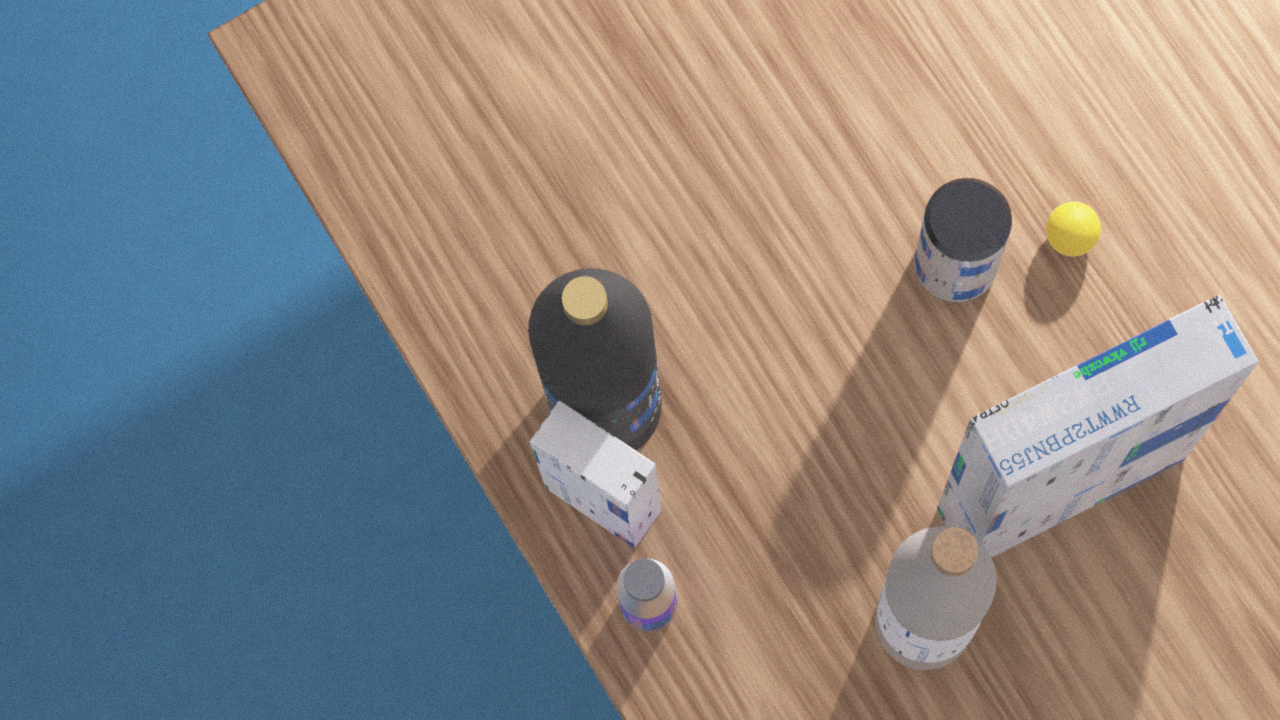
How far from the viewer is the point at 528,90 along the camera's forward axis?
2174 mm

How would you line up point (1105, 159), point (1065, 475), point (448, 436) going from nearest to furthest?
point (1065, 475) → point (1105, 159) → point (448, 436)

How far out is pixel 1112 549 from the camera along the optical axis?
206.2 centimetres

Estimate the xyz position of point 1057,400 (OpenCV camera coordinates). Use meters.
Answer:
(0.278, 0.027, 1.778)

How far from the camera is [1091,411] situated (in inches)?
69.89

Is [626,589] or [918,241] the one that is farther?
[918,241]

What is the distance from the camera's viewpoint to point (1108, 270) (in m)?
2.118

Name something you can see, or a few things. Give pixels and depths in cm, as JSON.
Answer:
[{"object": "bottle", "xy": [647, 595], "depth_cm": 194.3}, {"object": "can", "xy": [962, 239], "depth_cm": 200.2}]

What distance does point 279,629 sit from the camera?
294.4cm

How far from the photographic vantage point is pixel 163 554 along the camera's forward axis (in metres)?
2.970

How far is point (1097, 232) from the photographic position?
2093 mm

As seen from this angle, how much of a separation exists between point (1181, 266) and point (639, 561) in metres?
0.511

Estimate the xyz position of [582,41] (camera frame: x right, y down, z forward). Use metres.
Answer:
(-0.047, -0.260, 2.182)

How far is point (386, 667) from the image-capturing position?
2930mm

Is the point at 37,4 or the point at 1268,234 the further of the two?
the point at 37,4

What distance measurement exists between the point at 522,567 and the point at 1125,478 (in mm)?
1075

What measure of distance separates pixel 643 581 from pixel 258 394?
1.157m

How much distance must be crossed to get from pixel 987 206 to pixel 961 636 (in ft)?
1.089
